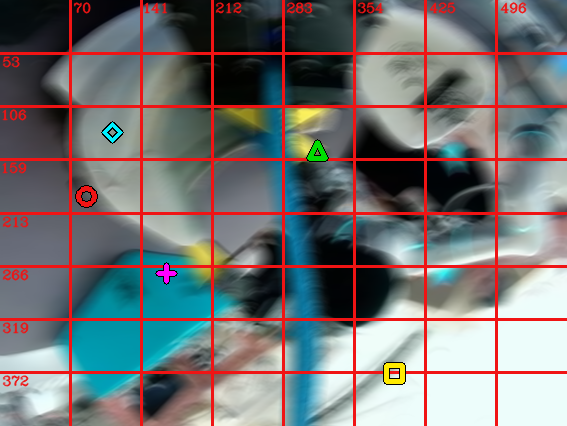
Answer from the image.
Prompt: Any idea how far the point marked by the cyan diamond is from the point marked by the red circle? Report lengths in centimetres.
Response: Around 13.9cm.

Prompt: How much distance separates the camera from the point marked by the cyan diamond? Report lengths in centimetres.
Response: 6.7cm.

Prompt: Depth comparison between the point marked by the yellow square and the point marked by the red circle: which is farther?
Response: The point marked by the yellow square, it's more distant.

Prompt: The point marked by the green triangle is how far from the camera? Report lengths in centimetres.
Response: Depth: 17.3cm.

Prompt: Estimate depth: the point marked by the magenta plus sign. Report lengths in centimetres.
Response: About 32.6cm from the camera.

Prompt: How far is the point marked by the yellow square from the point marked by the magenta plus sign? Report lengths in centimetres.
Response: Looks like 762.9cm.

